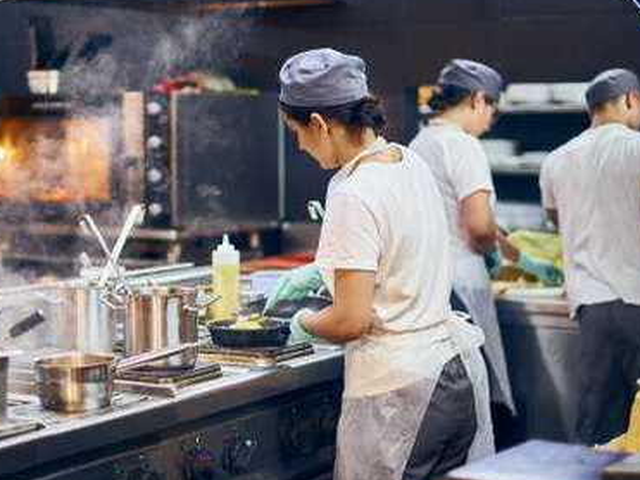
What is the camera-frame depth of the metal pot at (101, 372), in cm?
347.3
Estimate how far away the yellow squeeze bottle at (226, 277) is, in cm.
471.5
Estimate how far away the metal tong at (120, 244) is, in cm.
416.0
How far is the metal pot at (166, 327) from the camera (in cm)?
412.5
